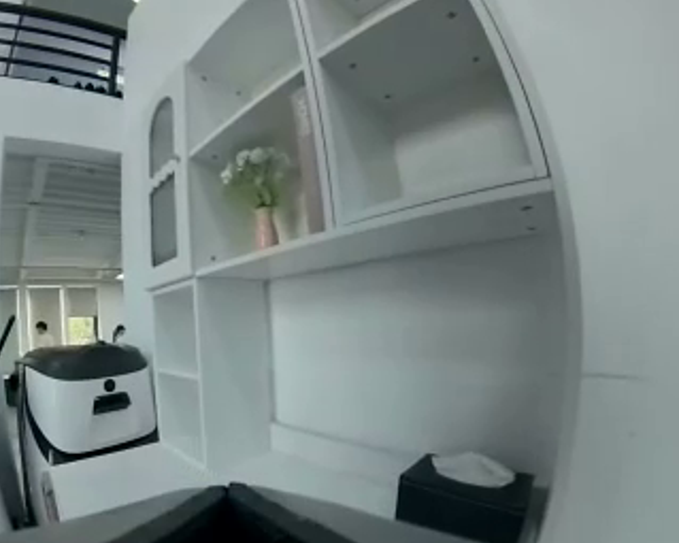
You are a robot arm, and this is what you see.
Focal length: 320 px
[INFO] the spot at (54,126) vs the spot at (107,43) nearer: spot at (54,126)
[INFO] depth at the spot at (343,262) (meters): 0.740
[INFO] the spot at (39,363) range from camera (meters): 0.846
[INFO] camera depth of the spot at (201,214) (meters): 0.759
